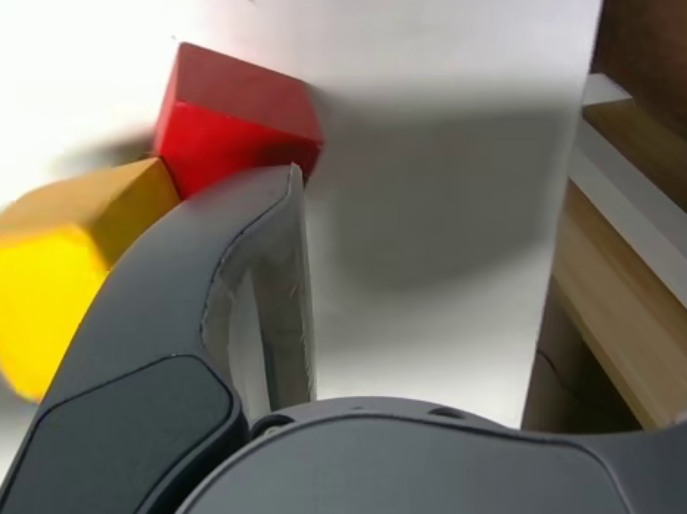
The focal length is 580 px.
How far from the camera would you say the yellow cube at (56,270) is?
11.1 cm
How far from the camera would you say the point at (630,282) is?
71.8 cm
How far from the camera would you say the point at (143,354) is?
7.5 cm
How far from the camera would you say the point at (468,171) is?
21.3 cm
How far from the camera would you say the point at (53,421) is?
6.8 cm
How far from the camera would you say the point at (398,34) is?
17.3 cm
